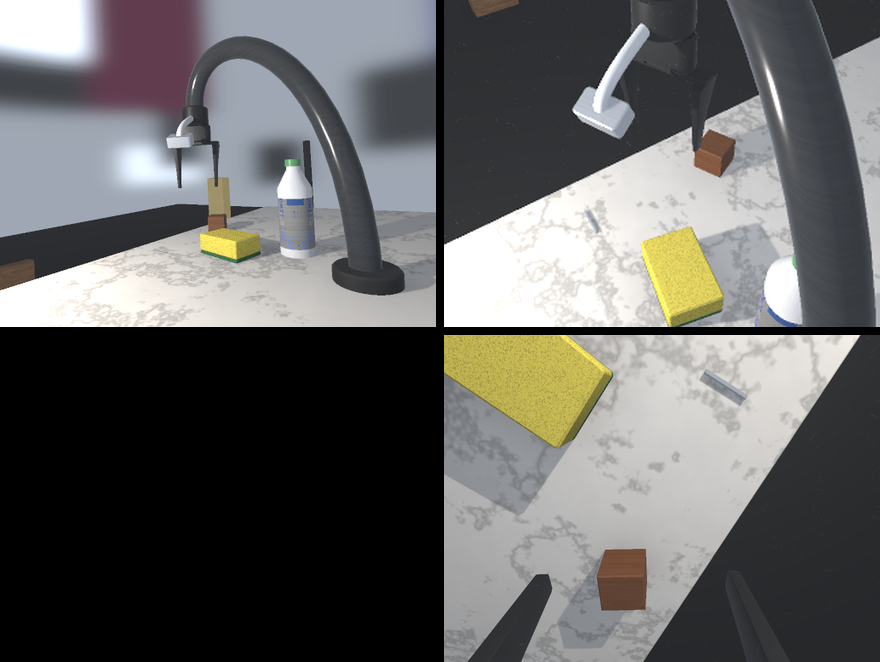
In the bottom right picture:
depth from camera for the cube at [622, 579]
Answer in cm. 22.4
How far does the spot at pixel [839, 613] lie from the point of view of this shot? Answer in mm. 1178
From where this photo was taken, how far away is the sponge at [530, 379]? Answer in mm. 161
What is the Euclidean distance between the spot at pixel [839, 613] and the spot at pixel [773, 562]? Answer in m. 0.496
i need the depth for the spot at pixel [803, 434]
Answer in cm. 83.3
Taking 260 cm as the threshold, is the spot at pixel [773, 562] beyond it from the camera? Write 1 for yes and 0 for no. 0
